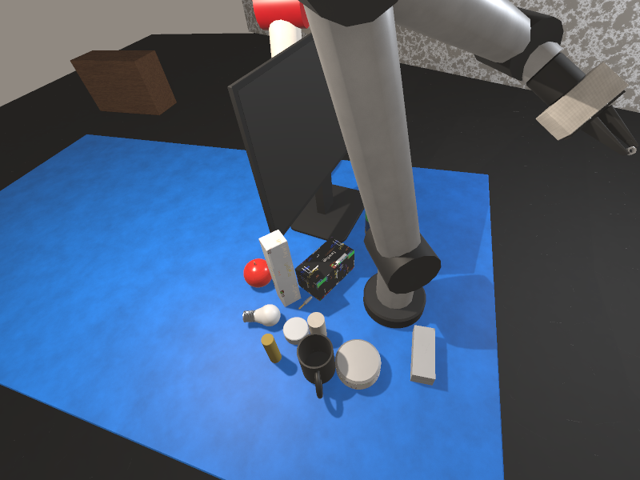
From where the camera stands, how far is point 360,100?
0.316 metres

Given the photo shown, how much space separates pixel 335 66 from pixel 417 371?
19.85 inches

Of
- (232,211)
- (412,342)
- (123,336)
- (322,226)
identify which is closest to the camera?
(412,342)

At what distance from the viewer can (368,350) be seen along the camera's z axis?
1.948 ft

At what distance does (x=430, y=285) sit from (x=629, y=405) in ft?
3.203

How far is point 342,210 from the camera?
905 mm

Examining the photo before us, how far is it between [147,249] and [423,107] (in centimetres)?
248.8

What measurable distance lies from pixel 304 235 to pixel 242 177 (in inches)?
14.63

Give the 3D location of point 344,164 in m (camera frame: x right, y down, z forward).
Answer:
(0.083, -0.258, 1.077)

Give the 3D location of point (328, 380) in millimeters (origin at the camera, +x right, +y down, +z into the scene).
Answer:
(16, 264, 594)

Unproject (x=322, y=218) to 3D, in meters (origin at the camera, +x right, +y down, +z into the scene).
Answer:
(0.008, -0.062, 0.890)

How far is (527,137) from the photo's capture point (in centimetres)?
220.6

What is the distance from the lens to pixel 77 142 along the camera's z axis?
4.488 ft

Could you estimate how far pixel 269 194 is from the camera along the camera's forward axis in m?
0.592

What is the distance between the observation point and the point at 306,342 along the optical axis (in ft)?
1.940

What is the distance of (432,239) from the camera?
813mm

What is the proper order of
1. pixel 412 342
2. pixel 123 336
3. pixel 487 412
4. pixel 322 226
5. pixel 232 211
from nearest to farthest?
pixel 487 412, pixel 412 342, pixel 123 336, pixel 322 226, pixel 232 211

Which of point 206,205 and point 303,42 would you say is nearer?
point 303,42

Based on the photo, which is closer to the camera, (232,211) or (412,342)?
(412,342)

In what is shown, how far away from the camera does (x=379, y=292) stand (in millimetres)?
645

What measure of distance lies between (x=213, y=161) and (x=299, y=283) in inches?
26.61

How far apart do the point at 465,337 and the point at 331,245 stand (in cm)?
33.8

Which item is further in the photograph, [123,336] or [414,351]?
[123,336]
